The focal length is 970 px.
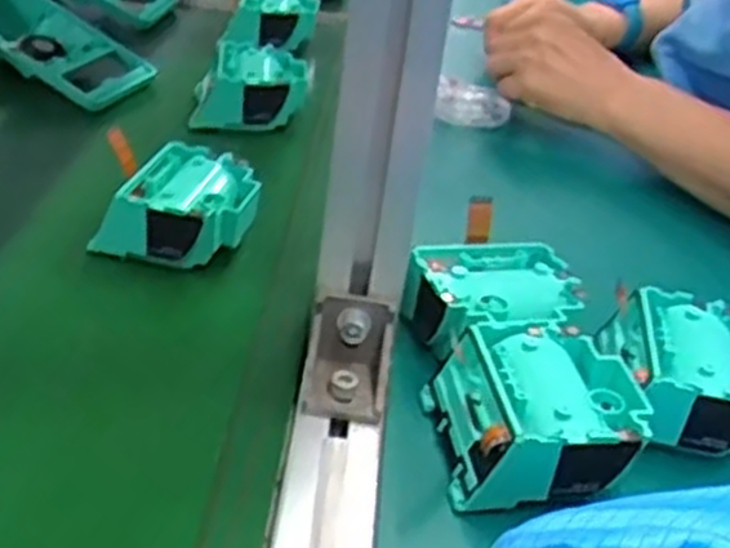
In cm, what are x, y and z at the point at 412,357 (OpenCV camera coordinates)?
(2.2, 4.0, 46.9)

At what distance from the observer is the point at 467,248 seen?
18.84 inches

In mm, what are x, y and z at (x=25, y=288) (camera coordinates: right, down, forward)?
(-172, 7, 481)

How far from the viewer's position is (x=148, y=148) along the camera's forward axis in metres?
0.69

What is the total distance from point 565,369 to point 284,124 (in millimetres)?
333

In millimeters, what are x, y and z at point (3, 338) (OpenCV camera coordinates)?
(-170, 30, 449)

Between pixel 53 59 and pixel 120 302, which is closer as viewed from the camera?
pixel 120 302

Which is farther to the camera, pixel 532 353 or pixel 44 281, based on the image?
pixel 44 281

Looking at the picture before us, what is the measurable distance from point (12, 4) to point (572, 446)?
59.3 centimetres

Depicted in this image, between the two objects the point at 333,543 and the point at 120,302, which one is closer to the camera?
the point at 333,543

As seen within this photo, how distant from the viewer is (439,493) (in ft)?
1.31

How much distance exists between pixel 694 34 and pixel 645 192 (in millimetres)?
113

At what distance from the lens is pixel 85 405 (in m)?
0.42

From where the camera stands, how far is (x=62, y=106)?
2.266ft

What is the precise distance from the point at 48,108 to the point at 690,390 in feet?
1.60

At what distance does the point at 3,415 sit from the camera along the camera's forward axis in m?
0.40

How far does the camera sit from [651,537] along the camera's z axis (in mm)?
290

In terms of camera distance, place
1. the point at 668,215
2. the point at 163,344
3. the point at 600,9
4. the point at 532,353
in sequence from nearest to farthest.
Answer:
the point at 532,353 < the point at 163,344 < the point at 668,215 < the point at 600,9

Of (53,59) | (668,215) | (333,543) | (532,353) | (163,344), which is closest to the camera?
(333,543)

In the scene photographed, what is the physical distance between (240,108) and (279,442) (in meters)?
0.31

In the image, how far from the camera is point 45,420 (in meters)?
0.41

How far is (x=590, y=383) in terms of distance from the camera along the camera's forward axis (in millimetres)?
425

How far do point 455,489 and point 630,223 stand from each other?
0.966 feet
